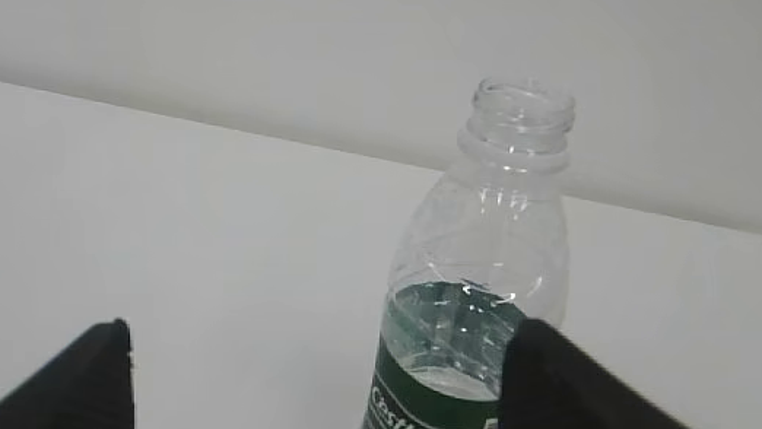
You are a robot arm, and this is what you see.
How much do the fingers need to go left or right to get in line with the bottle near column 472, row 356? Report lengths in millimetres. My estimate is 50 mm right.
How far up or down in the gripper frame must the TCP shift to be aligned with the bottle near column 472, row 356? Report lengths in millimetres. The gripper should go 64 mm down.
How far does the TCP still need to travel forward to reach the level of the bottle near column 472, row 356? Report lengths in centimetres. 8.1 cm ahead.
